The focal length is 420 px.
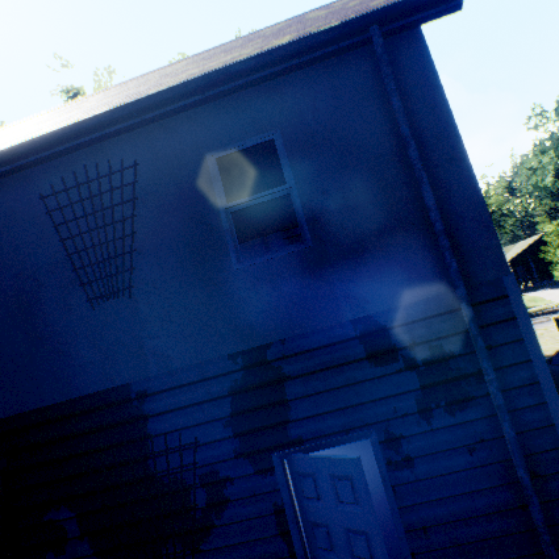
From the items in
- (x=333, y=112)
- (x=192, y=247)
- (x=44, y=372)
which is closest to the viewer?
(x=333, y=112)

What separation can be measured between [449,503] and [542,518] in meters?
0.90

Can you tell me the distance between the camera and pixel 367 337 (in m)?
4.93

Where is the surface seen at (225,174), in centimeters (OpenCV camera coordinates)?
(-176, -354, 1392)

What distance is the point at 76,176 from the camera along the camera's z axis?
235 inches

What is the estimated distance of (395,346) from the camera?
4.84 meters

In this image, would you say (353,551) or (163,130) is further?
(163,130)

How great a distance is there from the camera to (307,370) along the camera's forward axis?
5.09 m

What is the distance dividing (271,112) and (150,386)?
3806mm

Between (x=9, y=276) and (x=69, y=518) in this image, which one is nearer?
(x=69, y=518)

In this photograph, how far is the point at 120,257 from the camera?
19.0 ft

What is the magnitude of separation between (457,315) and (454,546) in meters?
2.43

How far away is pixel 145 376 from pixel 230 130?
3336mm

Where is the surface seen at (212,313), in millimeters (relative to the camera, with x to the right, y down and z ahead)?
(-819, 403, 5421)

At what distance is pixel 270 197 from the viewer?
5.33 meters

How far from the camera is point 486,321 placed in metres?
4.61

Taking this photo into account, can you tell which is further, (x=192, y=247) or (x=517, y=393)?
(x=192, y=247)

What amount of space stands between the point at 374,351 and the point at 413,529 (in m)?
1.91

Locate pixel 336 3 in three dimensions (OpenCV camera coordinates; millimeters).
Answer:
(1447, -7079, 10057)

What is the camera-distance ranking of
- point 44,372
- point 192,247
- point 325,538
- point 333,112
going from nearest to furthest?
1. point 325,538
2. point 333,112
3. point 192,247
4. point 44,372

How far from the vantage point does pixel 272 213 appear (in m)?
15.1

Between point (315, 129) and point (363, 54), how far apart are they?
115cm

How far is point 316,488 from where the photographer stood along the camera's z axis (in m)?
4.83
